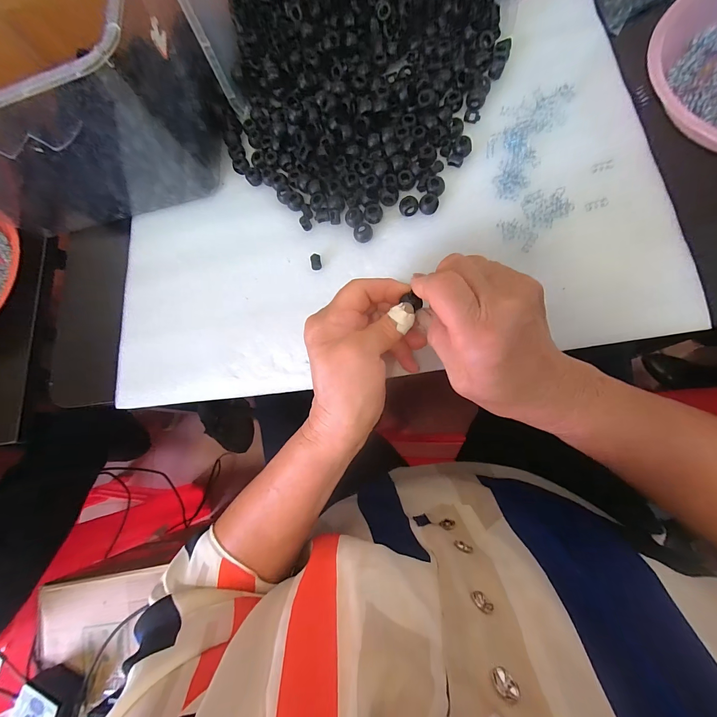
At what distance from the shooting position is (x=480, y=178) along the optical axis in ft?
0.98

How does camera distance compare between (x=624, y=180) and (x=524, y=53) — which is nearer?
(x=624, y=180)

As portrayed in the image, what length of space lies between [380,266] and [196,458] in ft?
3.38

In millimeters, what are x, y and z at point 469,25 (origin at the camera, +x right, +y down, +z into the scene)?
(108, -326, 318)

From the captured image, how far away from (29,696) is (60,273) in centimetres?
65.8

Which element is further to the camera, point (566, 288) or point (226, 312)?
point (226, 312)

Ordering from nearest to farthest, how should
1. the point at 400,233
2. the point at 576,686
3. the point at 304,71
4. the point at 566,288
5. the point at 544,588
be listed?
the point at 576,686
the point at 544,588
the point at 566,288
the point at 400,233
the point at 304,71

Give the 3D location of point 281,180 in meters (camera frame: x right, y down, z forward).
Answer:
(-0.078, -0.182, 0.332)

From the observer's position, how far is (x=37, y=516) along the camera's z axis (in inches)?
22.81

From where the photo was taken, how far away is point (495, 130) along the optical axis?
30.4 centimetres

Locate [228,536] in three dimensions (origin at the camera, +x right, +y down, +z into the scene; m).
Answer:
(-0.105, 0.144, 0.262)

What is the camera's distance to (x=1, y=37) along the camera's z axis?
16.36 inches

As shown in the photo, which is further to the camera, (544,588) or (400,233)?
(400,233)

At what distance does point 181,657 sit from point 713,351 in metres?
1.06

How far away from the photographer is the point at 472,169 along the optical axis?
0.991ft

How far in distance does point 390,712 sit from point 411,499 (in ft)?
0.56

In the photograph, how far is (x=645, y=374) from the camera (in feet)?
2.86

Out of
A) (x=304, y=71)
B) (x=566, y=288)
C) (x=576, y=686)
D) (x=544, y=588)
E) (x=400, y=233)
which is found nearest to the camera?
(x=576, y=686)

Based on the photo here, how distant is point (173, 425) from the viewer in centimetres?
102.5

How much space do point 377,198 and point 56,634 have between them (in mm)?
854

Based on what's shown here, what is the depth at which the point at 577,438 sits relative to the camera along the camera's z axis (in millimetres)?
215

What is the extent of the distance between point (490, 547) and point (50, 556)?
814 mm

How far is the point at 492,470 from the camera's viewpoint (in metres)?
0.35
